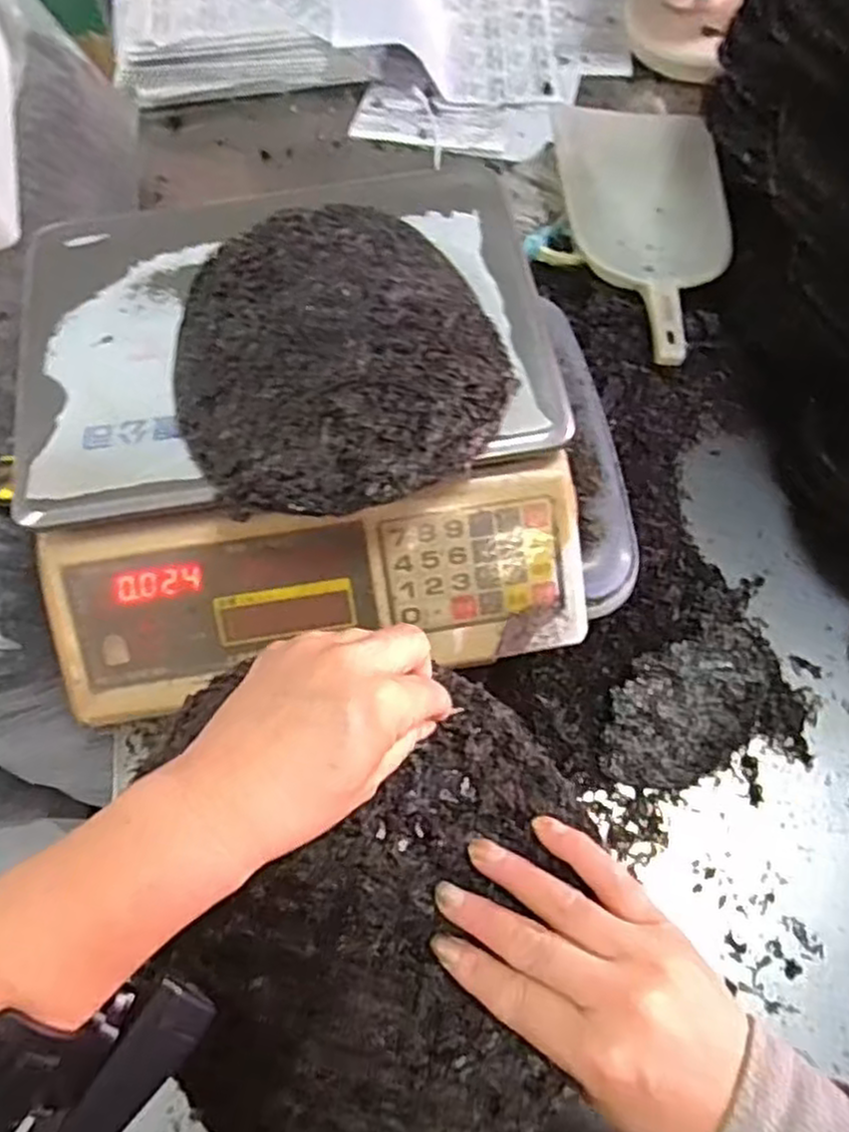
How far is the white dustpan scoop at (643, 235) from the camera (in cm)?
80.9
